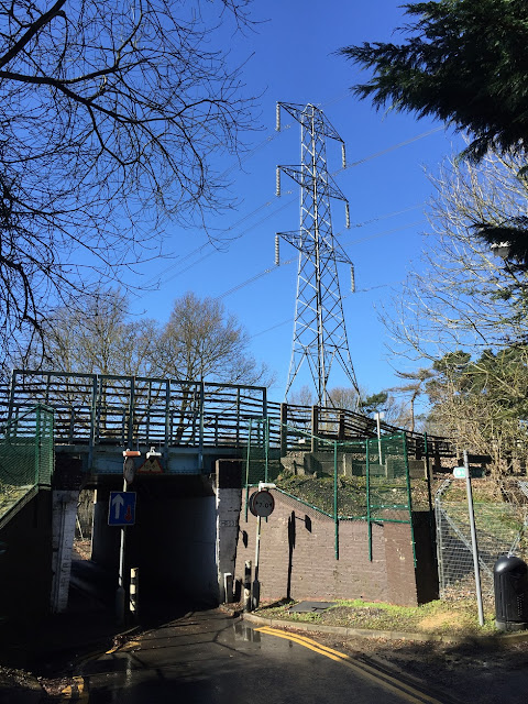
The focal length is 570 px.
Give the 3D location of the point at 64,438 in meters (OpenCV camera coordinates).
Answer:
(-5.41, 2.34, 15.33)

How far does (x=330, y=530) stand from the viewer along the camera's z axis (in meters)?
12.0

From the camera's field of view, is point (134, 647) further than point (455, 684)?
Yes

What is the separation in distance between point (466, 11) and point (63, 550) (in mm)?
13247

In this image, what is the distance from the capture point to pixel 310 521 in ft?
41.0

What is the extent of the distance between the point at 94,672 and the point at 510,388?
9.59 metres

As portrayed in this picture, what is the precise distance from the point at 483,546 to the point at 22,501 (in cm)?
862

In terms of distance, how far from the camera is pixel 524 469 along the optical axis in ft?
48.8

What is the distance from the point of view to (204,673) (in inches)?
310

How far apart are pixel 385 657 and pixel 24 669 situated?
17.6ft

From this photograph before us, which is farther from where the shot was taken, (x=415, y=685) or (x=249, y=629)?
(x=249, y=629)

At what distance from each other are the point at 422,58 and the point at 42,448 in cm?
1049

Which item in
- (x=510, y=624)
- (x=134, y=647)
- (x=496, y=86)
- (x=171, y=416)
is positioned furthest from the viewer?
(x=171, y=416)

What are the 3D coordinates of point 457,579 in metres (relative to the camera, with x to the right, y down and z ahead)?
(3.49, 4.10, 10.22)

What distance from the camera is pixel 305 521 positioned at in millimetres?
12625

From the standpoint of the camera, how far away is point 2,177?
638 centimetres

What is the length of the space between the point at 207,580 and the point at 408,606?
23.1 ft

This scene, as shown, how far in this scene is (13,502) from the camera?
10258 mm

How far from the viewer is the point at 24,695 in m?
6.17

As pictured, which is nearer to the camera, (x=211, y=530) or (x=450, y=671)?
(x=450, y=671)

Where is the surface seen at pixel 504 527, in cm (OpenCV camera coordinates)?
(449, 328, 1057)

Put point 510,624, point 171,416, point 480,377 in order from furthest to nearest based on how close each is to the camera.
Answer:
point 171,416
point 480,377
point 510,624

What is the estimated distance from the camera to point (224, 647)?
9.59 m
